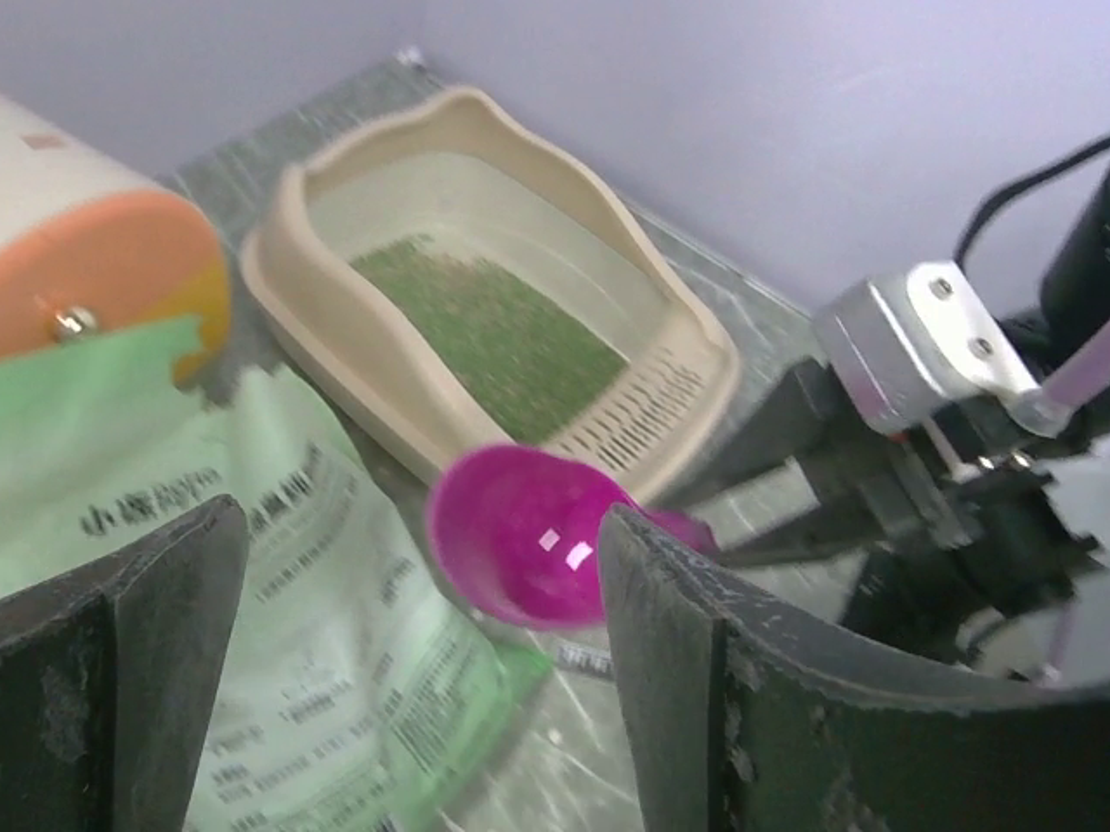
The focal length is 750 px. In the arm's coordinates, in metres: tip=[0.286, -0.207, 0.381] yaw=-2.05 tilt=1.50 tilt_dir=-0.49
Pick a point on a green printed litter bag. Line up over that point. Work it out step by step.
Green printed litter bag: pixel (373, 694)
Where the gripper would land: (343, 756)
Error right in the image ≈ 0.012 m
Error up in the image ≈ 0.030 m
Image right, in the arm's axes = (cos(yaw), sin(yaw)) = (cos(-2.05), sin(-2.05)) = (-0.461, -0.887)
Image up, in the arm's axes = (-sin(yaw), cos(yaw)) = (0.887, -0.461)
Move = error right · image right + error up · image up = 0.012 · (-0.461, -0.887) + 0.030 · (0.887, -0.461) = (0.021, -0.024) m
Target = tip + move = (0.286, -0.207) + (0.021, -0.024) = (0.307, -0.231) m
Length of the move = √(0.021² + (-0.024)²) = 0.032 m
Lined up before moving (within 0.02 m)? 0.032 ≥ 0.02, so no
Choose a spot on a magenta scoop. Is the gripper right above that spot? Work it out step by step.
Magenta scoop: pixel (521, 501)
Where the gripper would land: (343, 756)
Error right in the image ≈ 0.037 m
Error up in the image ≈ 0.036 m
Image right, in the arm's axes = (cos(yaw), sin(yaw)) = (cos(-2.05), sin(-2.05)) = (-0.461, -0.887)
Image up, in the arm's axes = (-sin(yaw), cos(yaw)) = (0.887, -0.461)
Move = error right · image right + error up · image up = 0.037 · (-0.461, -0.887) + 0.036 · (0.887, -0.461) = (0.015, -0.049) m
Target = tip + move = (0.286, -0.207) + (0.015, -0.049) = (0.301, -0.256) m
Length of the move = √(0.015² + (-0.049)²) = 0.051 m
Lined up (within 0.02 m)? 0.051 ≥ 0.02, so no
